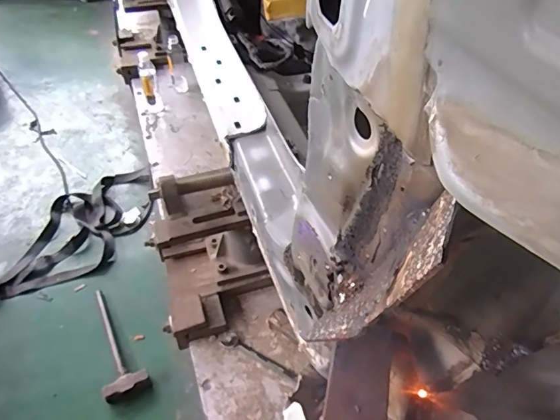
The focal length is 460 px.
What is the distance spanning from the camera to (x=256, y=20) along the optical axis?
3.505ft

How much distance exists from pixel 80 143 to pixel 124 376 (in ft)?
4.821

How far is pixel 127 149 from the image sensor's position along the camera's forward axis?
8.060 feet

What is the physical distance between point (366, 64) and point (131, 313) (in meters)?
1.635

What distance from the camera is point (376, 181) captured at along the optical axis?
26.3 cm

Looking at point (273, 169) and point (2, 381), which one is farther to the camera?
point (2, 381)

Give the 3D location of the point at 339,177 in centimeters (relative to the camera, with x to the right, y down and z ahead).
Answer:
(4.0, -2.2, 30.1)

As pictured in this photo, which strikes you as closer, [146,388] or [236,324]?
[236,324]

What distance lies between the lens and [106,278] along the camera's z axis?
1.833m

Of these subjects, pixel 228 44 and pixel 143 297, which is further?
pixel 143 297

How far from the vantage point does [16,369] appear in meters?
1.559

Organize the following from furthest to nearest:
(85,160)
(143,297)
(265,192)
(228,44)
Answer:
(85,160)
(143,297)
(228,44)
(265,192)

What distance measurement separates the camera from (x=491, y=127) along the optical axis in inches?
5.80

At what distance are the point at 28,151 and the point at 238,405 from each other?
209.2 cm

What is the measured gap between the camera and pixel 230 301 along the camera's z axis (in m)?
1.079

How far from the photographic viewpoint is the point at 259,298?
3.584ft

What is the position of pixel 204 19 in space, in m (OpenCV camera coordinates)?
(-0.173, -0.443, 1.073)

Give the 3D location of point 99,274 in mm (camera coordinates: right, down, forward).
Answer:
(-708, 252, 1837)

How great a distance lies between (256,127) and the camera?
31.13 inches

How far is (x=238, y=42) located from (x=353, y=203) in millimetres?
781

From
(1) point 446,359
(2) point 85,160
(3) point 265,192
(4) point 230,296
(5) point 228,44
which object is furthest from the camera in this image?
(2) point 85,160

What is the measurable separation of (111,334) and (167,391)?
0.312 m

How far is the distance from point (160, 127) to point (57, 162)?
100.2 cm
